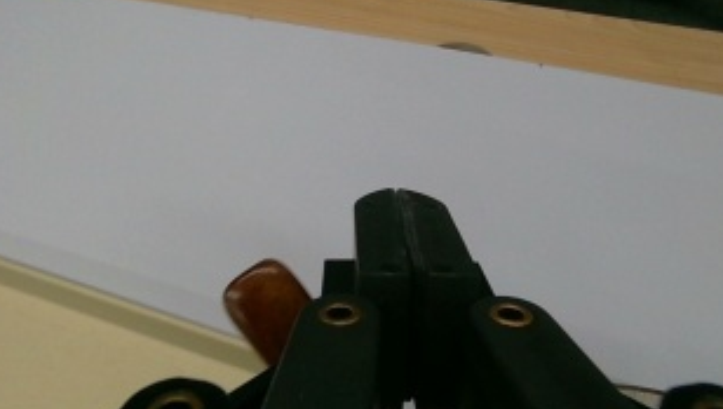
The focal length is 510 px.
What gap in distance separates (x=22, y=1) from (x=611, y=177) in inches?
17.12

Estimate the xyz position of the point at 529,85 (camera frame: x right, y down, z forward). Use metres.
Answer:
(0.101, -0.071, 0.310)

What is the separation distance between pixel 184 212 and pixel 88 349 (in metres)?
0.08

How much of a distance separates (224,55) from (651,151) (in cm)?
26.4

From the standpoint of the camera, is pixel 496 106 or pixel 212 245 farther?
pixel 496 106

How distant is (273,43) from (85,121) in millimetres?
129

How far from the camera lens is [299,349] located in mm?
67

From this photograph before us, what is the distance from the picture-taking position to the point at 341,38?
1.129 feet

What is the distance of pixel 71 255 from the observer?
0.812 feet

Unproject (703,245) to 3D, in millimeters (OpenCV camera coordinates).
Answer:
(159, 19, 239)

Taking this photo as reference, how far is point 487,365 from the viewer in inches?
2.69

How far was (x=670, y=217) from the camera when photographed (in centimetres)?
24.9

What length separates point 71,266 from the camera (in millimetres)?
244

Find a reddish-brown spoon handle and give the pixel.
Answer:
(259, 304)

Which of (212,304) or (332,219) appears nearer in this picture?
(212,304)

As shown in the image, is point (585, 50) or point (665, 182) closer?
point (665, 182)

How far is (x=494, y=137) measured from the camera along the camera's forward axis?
0.936 ft

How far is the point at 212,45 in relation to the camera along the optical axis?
13.57 inches
